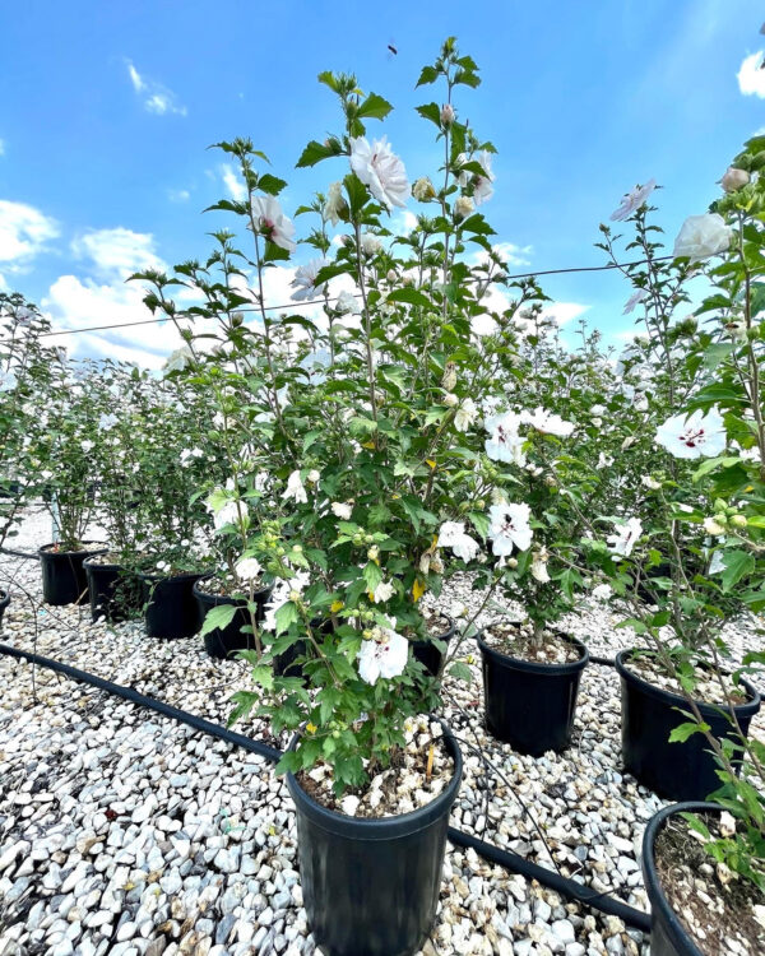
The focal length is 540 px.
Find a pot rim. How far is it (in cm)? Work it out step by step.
Position in the image: (380, 822)
Edge pixels: (310, 818), (457, 792)
Apparent size = √((457 − 310)² + (818 − 792)²) = 149 px
True size ≈ 21.4 cm
Distance from the camera = focal length × true size ÷ apparent size = 540 × 21.4 ÷ 149 = 77.6 cm
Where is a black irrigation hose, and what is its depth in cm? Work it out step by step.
Position in the image: (553, 880)
Edge pixels: (449, 831), (648, 923)
Apparent size = √((648 − 449)² + (923 − 831)²) = 219 px
True size ≈ 38.2 cm
Distance from the camera = focal length × true size ÷ apparent size = 540 × 38.2 ÷ 219 = 94.2 cm
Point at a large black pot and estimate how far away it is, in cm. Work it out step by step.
Position in the image: (657, 728)
Edge pixels: (616, 668), (719, 779)
Apparent size = √((719 − 616)² + (779 − 668)²) = 151 px
True size ≈ 32.8 cm
Distance from the camera = focal length × true size ÷ apparent size = 540 × 32.8 ÷ 151 = 117.3 cm
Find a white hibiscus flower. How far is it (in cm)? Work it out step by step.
Position in the image: (380, 171)
Edge pixels: (357, 138), (404, 205)
Apparent size = √((404 − 357)² + (205 − 138)²) = 82 px
True size ≈ 10.0 cm
Distance from the camera = focal length × true size ÷ apparent size = 540 × 10.0 ÷ 82 = 65.9 cm
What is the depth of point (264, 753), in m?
1.201
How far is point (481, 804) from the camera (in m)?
1.131
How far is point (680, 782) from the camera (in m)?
1.155
